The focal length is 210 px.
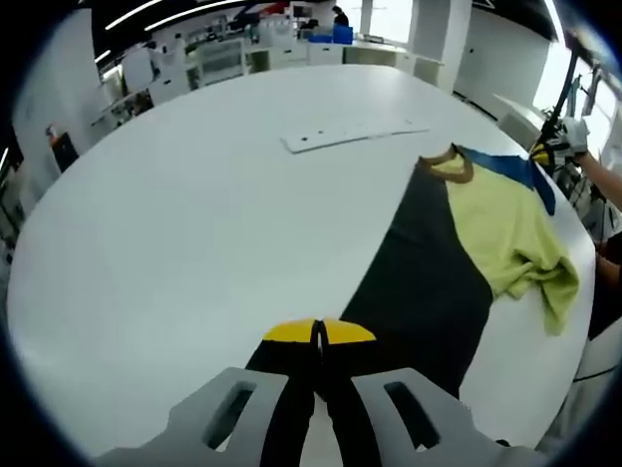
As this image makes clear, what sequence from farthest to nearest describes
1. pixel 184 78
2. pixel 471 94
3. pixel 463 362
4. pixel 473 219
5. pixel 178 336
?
pixel 471 94 > pixel 184 78 > pixel 473 219 > pixel 178 336 > pixel 463 362

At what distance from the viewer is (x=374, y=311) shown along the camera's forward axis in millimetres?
158

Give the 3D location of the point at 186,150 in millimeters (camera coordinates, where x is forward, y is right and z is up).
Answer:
(311, -223, 148)

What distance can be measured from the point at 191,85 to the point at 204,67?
0.205 meters

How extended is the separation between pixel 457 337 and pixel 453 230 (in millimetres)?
122

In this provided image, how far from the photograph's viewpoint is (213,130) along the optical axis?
340 millimetres

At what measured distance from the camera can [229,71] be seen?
4.527ft

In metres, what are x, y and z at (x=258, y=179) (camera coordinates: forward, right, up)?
(0.254, -0.066, 0.068)

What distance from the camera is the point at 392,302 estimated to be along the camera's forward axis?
0.528 feet

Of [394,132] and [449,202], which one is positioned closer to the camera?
[449,202]

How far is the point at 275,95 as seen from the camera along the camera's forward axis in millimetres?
427

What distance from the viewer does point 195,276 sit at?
0.627 ft

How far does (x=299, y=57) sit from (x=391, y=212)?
216.9 cm

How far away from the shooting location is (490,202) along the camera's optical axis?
0.758 feet

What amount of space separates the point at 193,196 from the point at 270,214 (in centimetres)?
11.9

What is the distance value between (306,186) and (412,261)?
5.68 inches

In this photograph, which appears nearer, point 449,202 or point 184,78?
point 449,202

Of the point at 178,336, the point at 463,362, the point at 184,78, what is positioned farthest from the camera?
the point at 184,78

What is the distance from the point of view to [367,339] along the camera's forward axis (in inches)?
3.38

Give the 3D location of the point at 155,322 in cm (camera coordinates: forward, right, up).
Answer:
(16.2, -16.4, -9.3)

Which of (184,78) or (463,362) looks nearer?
(463,362)

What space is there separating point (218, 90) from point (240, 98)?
0.166 m

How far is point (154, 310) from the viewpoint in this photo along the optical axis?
0.553 ft
